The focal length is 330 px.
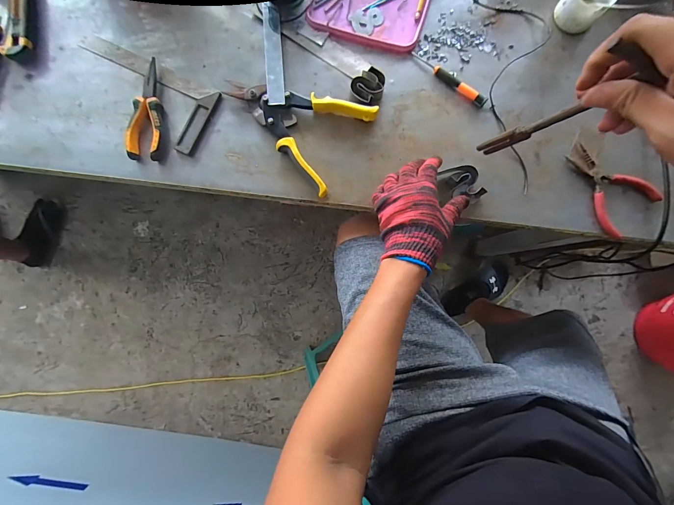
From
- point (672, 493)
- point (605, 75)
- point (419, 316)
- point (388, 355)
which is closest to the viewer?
point (605, 75)

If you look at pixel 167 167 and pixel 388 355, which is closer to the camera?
pixel 388 355

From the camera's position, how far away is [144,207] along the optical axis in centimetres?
128.4

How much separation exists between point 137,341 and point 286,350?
56.1cm

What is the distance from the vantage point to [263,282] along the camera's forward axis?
1244 mm

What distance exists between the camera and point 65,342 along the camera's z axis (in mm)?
1213

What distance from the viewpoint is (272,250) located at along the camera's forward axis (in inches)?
49.49

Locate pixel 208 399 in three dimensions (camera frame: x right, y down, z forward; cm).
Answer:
(-47.2, 54.1, 121.7)

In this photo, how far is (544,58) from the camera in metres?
0.53

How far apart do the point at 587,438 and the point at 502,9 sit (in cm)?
64.1

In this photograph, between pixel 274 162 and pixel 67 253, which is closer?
pixel 274 162

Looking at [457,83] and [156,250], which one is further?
[156,250]

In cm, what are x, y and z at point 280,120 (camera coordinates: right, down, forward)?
(-8.6, -20.2, 50.6)

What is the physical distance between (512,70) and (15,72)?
79.2 centimetres

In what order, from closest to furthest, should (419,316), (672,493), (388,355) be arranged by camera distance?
1. (388,355)
2. (419,316)
3. (672,493)

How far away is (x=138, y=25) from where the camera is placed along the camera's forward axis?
53.9cm

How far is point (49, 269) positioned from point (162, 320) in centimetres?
48.9

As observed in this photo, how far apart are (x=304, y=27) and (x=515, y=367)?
63.2cm

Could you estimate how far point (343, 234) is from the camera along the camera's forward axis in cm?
56.4

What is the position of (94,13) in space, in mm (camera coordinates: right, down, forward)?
(-396, -390, 540)

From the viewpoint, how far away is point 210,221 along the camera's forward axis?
1.27 m

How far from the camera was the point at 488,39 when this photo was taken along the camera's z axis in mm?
530

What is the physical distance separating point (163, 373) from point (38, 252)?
0.67m
